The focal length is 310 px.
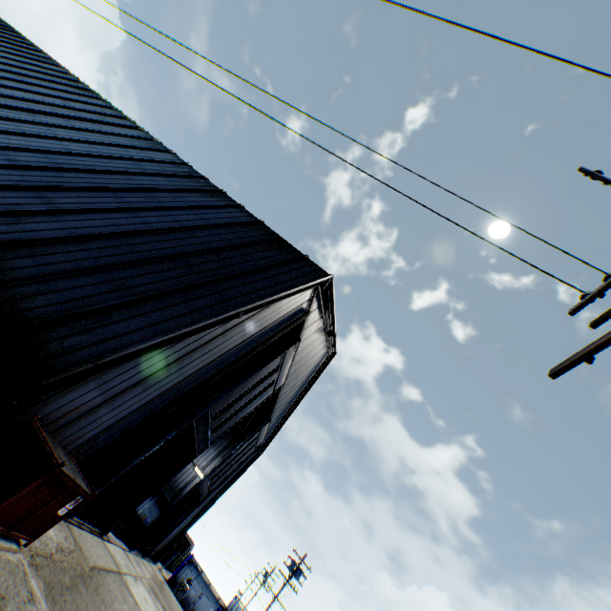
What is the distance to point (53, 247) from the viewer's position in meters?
7.96

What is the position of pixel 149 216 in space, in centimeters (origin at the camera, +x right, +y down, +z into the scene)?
(-555, -317, 1086)

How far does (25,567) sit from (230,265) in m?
8.13

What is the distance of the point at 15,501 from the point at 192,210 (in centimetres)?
1028

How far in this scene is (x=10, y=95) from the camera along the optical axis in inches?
548

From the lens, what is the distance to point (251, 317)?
10422 millimetres

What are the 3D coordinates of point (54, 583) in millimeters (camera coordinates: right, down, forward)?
(-4851, 5387, 5914)

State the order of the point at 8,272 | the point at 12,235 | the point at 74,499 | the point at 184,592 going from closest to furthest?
the point at 74,499, the point at 8,272, the point at 12,235, the point at 184,592

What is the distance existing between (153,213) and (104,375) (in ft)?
21.5

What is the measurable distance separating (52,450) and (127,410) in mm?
3298

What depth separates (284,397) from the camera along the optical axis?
22.5 m

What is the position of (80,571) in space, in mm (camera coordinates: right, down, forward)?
(-5620, 6646, 7637)

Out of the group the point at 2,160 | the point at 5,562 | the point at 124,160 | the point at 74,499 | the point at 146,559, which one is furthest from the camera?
the point at 146,559

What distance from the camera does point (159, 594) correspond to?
17141 millimetres

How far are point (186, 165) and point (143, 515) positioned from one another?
80.5ft

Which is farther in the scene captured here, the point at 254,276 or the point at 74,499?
the point at 254,276

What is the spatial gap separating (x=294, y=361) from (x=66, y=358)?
42.6 ft

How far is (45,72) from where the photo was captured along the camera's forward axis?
18.9m

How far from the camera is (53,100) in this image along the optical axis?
15.8 metres

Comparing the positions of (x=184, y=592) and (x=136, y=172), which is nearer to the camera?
(x=136, y=172)

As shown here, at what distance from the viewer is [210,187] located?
1491cm

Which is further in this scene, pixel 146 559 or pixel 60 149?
pixel 146 559

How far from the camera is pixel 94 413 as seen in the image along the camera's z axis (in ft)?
24.6
